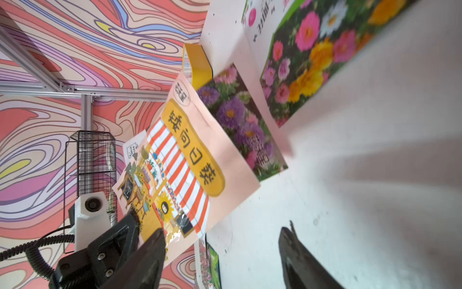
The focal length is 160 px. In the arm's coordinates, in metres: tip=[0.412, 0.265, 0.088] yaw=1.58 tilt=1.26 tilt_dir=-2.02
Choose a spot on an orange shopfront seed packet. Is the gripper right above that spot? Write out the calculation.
Orange shopfront seed packet: pixel (179, 160)
Where the gripper would land: (319, 217)
Offset right in the picture ≈ -0.061 m
Offset up in the picture ≈ 0.036 m
Picture right, in the arm's axes = (cos(yaw), sin(yaw)) = (cos(1.58), sin(1.58)) = (-0.009, 1.000)
Picture up, in the arm's axes = (-sin(yaw), cos(yaw)) = (-1.000, -0.009)
Move = offset right × picture right + offset up × picture up = -0.061 × (-0.009, 1.000) + 0.036 × (-1.000, -0.009) = (-0.035, -0.061) m
New position = tip + move = (0.412, 0.265) + (-0.035, -0.061) = (0.377, 0.204) m
Distance to move = √((-0.035)² + (-0.061)²) = 0.070 m
Lined up (within 0.02 m)? 0.070 ≥ 0.02, so no
